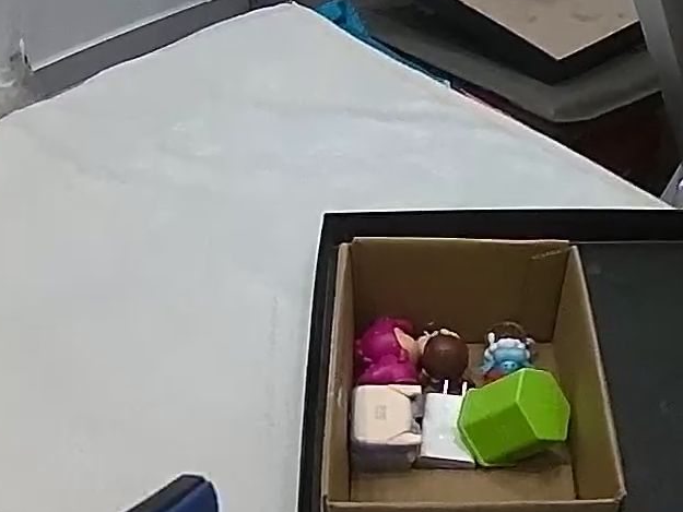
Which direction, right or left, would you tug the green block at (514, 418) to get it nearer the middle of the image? left
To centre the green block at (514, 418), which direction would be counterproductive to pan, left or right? left
